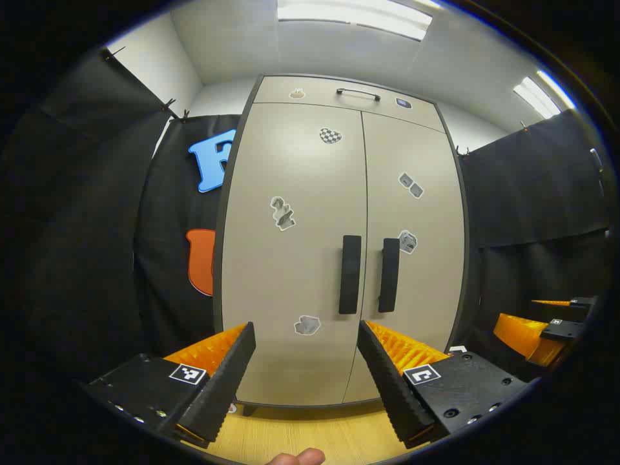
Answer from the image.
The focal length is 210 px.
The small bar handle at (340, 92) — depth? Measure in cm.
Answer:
38.6 centimetres
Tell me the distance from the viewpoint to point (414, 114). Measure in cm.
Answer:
40.4 centimetres
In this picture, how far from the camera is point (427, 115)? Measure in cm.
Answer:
40.9 centimetres
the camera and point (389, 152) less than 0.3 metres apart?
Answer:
no
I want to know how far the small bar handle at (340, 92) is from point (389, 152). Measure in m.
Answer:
0.219 metres
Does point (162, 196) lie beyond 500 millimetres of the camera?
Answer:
yes
